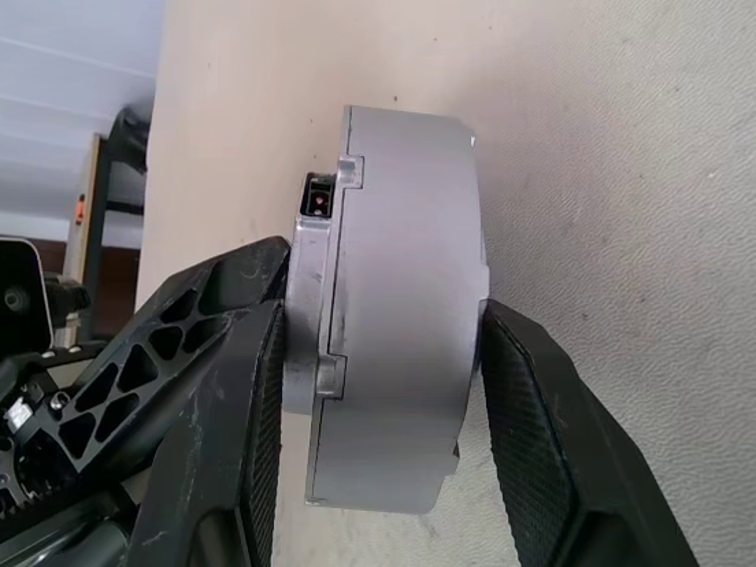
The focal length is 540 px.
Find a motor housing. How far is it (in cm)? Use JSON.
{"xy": [396, 308], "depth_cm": 8.6}
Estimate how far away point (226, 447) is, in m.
0.064
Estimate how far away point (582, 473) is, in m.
0.062
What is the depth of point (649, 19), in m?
0.114
